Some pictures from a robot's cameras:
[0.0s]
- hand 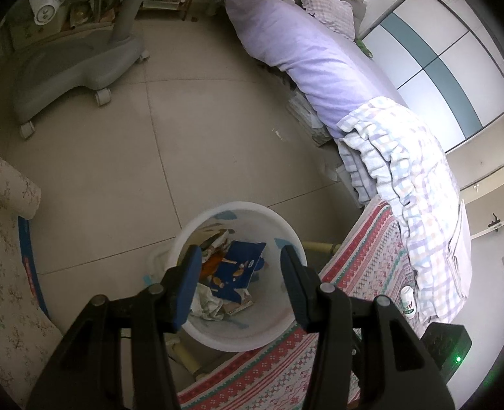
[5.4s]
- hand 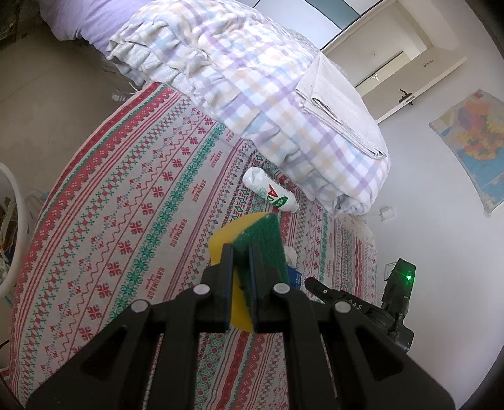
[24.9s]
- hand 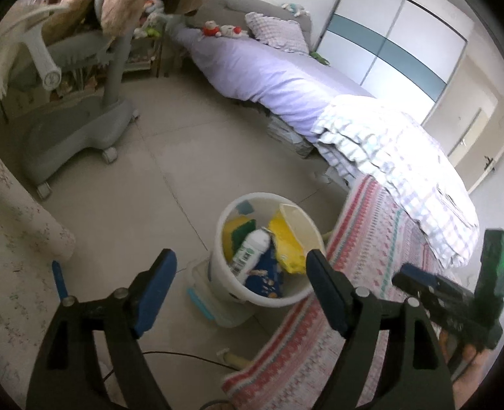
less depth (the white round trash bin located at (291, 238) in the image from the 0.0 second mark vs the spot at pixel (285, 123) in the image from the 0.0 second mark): The white round trash bin located at (291, 238) in the image from the 0.0 second mark.
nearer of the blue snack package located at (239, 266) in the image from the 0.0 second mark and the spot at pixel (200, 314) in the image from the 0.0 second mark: The spot at pixel (200, 314) in the image from the 0.0 second mark.
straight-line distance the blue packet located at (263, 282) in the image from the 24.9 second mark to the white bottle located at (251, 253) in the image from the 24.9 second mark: 6.2 cm.
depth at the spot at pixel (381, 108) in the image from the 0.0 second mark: 40.8 cm.
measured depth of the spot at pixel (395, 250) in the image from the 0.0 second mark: 38.7 cm.
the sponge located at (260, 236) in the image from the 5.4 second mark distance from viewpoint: 13.7 cm.
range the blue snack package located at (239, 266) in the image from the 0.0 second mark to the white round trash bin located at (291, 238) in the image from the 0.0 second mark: 9.7 cm.
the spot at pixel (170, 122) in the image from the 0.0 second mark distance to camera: 56.9 cm.
